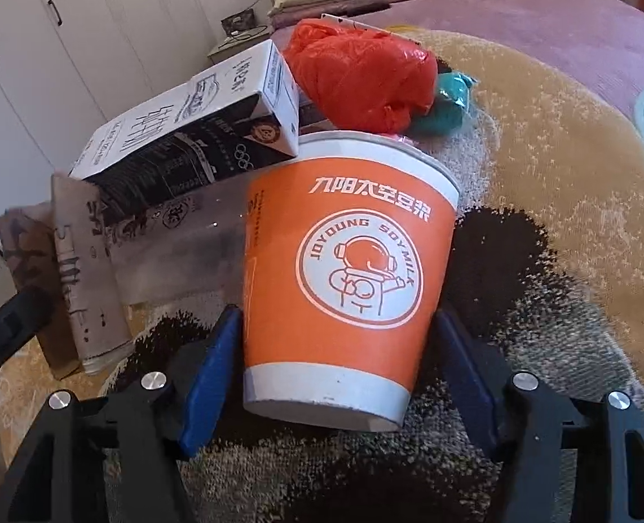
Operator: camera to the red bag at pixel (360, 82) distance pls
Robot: 16.5 centimetres.
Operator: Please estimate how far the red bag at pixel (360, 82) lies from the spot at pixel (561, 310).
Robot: 14.8 centimetres.
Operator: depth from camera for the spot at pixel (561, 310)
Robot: 11.7 centimetres.
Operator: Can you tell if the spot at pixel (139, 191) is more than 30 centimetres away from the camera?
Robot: No.
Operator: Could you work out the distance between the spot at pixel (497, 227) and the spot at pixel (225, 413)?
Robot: 15.3 centimetres.
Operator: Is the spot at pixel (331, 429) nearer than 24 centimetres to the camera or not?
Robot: Yes.
